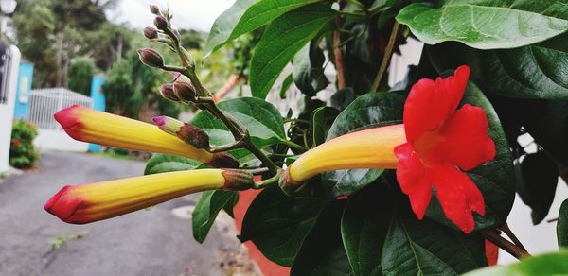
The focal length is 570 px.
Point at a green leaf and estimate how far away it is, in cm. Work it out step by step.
Pixel: (488, 171)
Edges: (481, 92), (485, 228)
Span in pixels = sqrt((485 - 481)^2 + (228 - 92)^2) = 136 px
True span ≈ 5.5 cm
Depth = focal length * true span / span in pixels = 570 * 5.5 / 136 = 23.1 cm
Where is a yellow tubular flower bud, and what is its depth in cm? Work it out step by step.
Pixel: (131, 194)
Edges: (45, 209), (250, 177)
Span in pixels = sqrt((250 - 45)^2 + (209 - 177)^2) = 207 px
True span ≈ 8.1 cm
Depth = focal length * true span / span in pixels = 570 * 8.1 / 207 = 22.3 cm
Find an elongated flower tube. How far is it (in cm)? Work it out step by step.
Pixel: (418, 149)
Edges: (288, 168), (492, 142)
Span in pixels = sqrt((492 - 288)^2 + (168 - 142)^2) = 206 px
True span ≈ 7.1 cm
Depth = focal length * true span / span in pixels = 570 * 7.1 / 206 = 19.6 cm
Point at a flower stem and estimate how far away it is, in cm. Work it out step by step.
Pixel: (212, 106)
Edges: (165, 30), (276, 180)
Span in pixels = sqrt((276 - 165)^2 + (180 - 30)^2) = 187 px
True span ≈ 8.4 cm
Depth = focal length * true span / span in pixels = 570 * 8.4 / 187 = 25.6 cm
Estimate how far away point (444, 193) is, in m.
0.19
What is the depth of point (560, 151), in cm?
28.2
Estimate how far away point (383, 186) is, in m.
0.27
